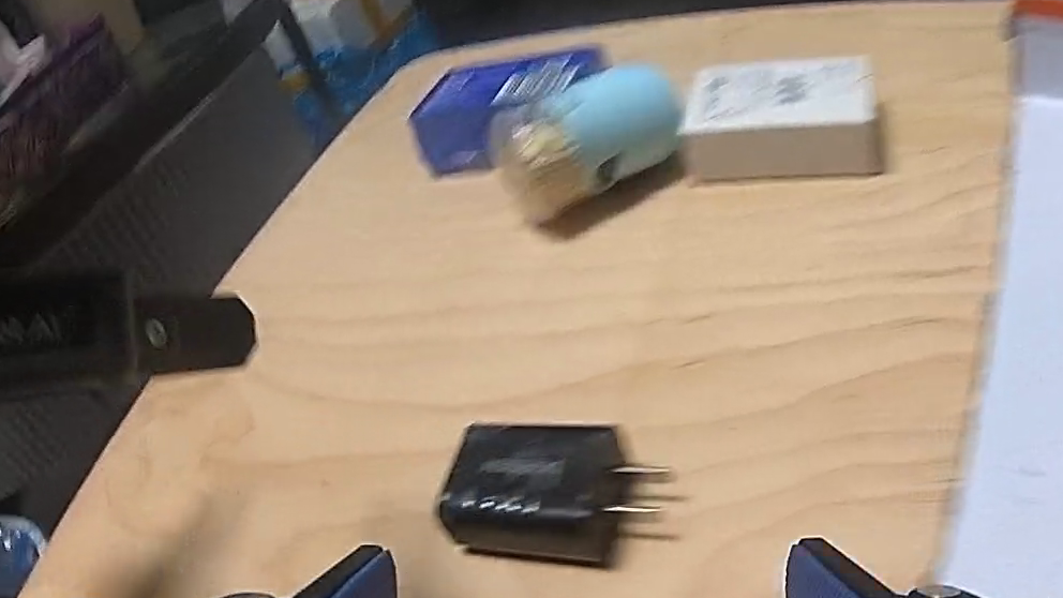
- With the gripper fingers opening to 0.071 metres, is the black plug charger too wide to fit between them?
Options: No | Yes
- No
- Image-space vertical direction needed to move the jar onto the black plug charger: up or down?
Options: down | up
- down
